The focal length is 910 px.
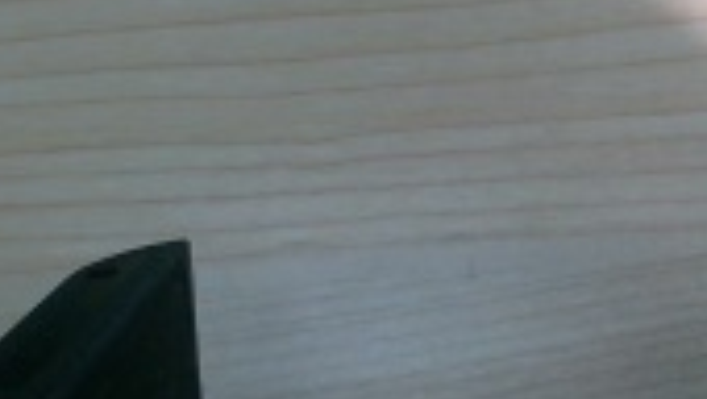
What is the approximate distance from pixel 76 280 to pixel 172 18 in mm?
80

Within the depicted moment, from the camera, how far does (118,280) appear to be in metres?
0.09

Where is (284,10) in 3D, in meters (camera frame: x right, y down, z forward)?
(-0.011, -0.032, 0.159)

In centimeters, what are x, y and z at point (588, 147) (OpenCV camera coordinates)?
(3.6, -0.8, 13.7)

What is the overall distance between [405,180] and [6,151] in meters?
0.06

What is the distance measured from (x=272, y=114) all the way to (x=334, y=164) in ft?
0.05

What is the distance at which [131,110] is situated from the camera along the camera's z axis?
152 millimetres

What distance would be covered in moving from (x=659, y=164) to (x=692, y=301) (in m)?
0.02

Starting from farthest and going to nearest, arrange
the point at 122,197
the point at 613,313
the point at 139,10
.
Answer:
the point at 139,10
the point at 122,197
the point at 613,313

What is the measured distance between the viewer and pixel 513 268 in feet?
0.42

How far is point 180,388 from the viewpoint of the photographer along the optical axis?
0.10 metres

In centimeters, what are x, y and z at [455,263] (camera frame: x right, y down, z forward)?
(1.5, 0.9, 12.9)

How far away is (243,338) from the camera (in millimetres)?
127

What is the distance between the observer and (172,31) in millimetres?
160

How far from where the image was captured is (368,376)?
0.399 feet

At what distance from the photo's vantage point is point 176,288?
0.10 metres

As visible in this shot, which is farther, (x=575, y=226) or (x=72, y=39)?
(x=72, y=39)

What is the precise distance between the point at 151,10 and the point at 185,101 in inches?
0.87

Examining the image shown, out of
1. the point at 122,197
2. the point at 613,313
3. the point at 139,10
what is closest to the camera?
the point at 613,313

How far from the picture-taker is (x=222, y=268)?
134mm

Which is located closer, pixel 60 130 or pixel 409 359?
pixel 409 359

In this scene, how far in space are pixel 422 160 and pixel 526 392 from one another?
0.04 m
